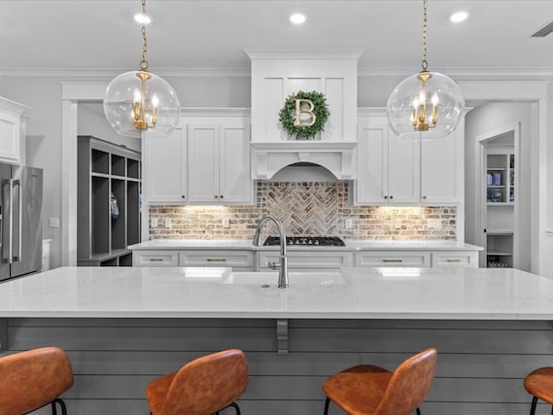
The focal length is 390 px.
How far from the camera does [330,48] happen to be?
3.71m

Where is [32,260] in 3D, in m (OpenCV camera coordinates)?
(-2.27, 0.50, 3.66)

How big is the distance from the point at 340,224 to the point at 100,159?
3.34 meters

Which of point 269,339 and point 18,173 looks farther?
point 18,173

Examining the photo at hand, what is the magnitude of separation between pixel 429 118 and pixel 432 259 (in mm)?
2187

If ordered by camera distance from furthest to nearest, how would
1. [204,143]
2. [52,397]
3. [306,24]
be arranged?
[204,143]
[306,24]
[52,397]

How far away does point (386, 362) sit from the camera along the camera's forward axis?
185 centimetres

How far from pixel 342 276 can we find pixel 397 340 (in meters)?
0.52

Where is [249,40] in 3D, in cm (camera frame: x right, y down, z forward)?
(-25, -153, 355)

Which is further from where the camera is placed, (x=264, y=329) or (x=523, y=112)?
(x=523, y=112)

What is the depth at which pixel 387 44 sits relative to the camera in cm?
359

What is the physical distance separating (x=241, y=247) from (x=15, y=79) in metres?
3.12

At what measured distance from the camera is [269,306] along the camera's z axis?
5.30 ft

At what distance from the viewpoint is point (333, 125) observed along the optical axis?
3.85m

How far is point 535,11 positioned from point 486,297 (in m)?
2.49

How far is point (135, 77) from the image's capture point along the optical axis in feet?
6.61

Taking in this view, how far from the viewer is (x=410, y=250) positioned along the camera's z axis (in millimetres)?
3782

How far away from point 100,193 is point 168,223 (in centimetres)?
152

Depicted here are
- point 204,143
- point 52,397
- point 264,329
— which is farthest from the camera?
point 204,143

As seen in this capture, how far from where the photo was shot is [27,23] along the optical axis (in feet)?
10.7

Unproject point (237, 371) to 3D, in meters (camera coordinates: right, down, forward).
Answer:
(-0.15, 0.62, 1.46)

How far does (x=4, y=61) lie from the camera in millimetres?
4067
